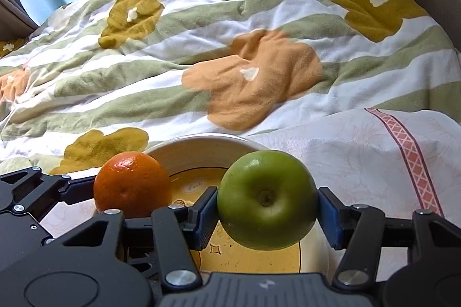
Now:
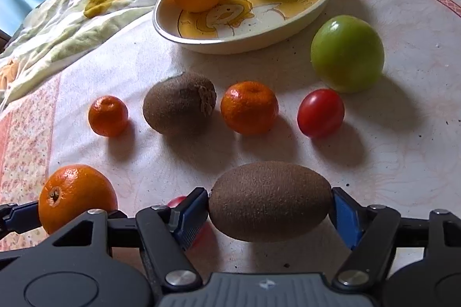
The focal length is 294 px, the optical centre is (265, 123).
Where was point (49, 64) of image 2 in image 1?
[51, 97]
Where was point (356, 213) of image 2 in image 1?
on the gripper
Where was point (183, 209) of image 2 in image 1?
on the gripper
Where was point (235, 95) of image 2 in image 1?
out of view
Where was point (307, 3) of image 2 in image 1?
hidden
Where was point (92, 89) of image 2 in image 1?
hidden
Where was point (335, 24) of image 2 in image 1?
out of view
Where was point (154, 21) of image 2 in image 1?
hidden
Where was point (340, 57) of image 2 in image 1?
out of view
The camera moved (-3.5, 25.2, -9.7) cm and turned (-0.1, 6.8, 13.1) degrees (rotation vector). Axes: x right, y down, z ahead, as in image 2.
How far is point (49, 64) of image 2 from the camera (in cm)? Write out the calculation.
In image 1: (51, 97)
Lens distortion: too large to triangulate
Depth by eye ≈ 69.5 cm
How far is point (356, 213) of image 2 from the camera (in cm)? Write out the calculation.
In image 1: it moves with the camera, so can't triangulate
Depth by eye ≈ 9.7 cm
